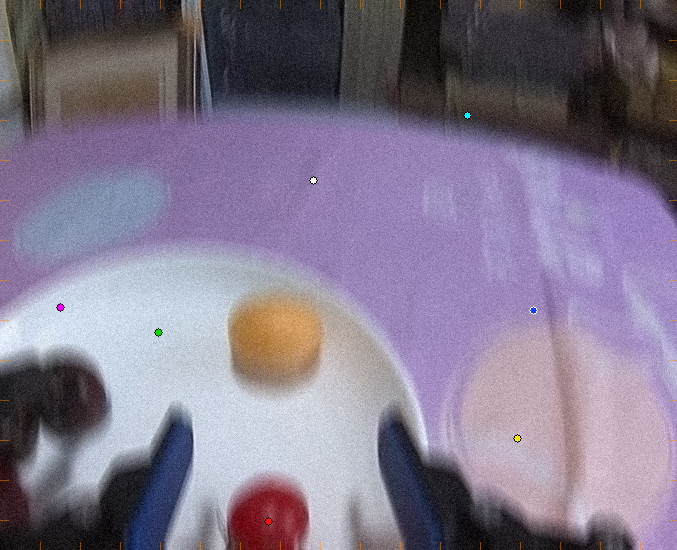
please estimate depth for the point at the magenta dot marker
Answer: 22.9 centimeters.
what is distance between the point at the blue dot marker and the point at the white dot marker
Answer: 23.0 centimeters.
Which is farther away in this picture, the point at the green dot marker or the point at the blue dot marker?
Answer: The point at the blue dot marker.
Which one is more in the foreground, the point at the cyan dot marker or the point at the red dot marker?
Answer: The point at the red dot marker.
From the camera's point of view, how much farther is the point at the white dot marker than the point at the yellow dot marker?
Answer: 19.8 centimeters.
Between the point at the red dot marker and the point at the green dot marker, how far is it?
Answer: 14.2 centimeters.
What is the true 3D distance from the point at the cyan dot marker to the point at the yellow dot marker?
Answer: 106.2 centimeters.
